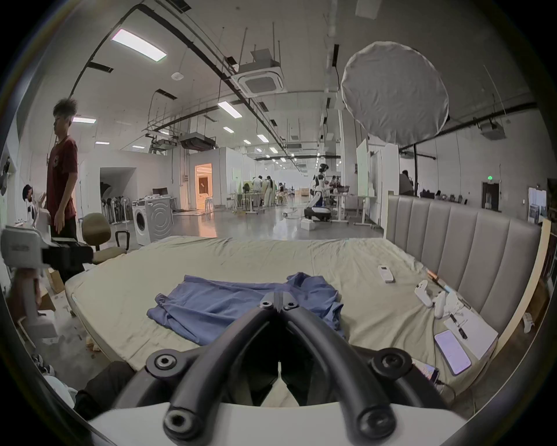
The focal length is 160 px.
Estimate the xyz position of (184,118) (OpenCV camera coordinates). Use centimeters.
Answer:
(-337.4, -376.1, 448.1)

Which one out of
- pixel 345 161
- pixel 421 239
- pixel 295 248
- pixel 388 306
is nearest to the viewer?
pixel 388 306

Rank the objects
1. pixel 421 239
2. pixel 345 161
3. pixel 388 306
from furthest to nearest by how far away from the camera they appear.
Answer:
pixel 345 161 → pixel 421 239 → pixel 388 306

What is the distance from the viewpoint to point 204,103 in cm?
546.4

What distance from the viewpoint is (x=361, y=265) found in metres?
0.748

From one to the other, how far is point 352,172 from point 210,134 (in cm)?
687.6

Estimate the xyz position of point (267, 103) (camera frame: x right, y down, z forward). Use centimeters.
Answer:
(-53.9, -559.2, 636.6)

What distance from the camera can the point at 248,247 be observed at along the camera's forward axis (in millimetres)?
1087

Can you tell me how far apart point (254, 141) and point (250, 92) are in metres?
4.727

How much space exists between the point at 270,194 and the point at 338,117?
176.47 inches

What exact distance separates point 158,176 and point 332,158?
8.371m

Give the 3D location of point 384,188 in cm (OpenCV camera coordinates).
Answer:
(219.2, -72.3, 291.9)

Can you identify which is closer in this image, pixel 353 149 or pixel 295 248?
pixel 295 248

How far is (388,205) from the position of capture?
1052mm

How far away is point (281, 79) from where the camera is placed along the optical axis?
8.521 ft

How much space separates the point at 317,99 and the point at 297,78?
1.644 meters

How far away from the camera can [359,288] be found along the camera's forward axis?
564 millimetres

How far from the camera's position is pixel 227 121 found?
6909 mm

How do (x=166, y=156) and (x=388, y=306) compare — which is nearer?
(x=388, y=306)

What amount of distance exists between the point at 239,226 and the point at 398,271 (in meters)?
3.760

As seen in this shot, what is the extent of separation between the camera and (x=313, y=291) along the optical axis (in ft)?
1.864

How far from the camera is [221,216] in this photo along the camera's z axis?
5.742 m

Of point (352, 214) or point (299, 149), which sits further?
point (299, 149)
